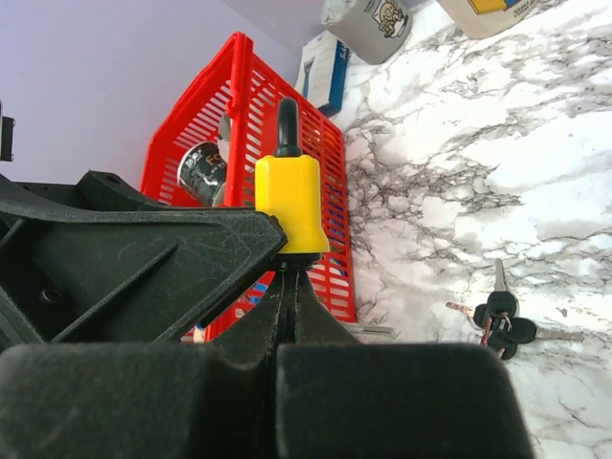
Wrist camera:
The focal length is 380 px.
Ranking the spot at [116, 16] and the padlock at [291, 202] by distance from the camera, which comes out farther?

the spot at [116, 16]

Depth estimate for the spot at [542, 151], please. (in millimeters) A rough figure will do.

approximately 398mm

Could you estimate how far the spot at [556, 394] is from the camera? (in millimeters) A rough figure will do.

approximately 330mm

Given the spot at [86, 22] and the spot at [102, 336], return the one farther from the camera.

the spot at [86, 22]

Which is nearer in depth, the spot at [51, 240] or the spot at [509, 316]?

the spot at [51, 240]

If you stretched a string from the padlock at [291, 202] straight to the spot at [542, 151], how long would it be? (in millimeters) A rough figure will do.

approximately 382mm

Report the point-to-point distance between the spot at [509, 316] and the spot at [51, 240]. (in millimeters) A rough figure will do.

approximately 384mm

